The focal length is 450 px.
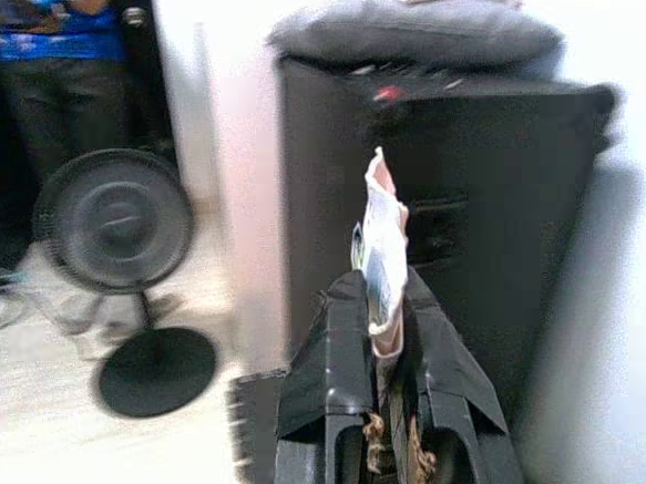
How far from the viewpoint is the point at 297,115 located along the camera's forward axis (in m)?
0.803

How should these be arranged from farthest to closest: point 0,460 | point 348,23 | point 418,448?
point 0,460 > point 348,23 > point 418,448

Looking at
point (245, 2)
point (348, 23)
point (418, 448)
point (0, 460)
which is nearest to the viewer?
point (418, 448)

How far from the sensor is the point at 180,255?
3.403 ft

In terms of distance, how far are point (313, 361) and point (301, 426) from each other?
0.010 meters

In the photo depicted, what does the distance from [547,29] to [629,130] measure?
0.212 m

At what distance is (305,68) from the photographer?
731 millimetres

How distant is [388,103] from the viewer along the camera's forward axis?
48.3 cm

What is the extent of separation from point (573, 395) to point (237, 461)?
0.704 metres

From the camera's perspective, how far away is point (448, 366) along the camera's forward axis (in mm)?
70

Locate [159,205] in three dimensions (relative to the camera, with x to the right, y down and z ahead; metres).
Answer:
(-0.376, -0.084, 1.031)

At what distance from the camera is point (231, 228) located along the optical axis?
1.000m

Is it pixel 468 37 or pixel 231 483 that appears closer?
pixel 468 37

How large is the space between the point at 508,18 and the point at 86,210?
0.910 metres

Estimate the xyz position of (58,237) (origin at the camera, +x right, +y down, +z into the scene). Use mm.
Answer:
(-570, -10, 969)

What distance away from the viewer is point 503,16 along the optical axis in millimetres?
693

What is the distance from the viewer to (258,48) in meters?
0.843

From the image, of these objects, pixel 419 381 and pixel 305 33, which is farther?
pixel 305 33

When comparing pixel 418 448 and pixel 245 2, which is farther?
pixel 245 2

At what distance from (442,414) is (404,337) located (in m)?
0.016

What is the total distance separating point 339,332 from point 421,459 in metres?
0.023

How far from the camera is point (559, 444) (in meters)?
0.887

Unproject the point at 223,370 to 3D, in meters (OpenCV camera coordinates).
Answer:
(-0.270, 0.347, 1.226)
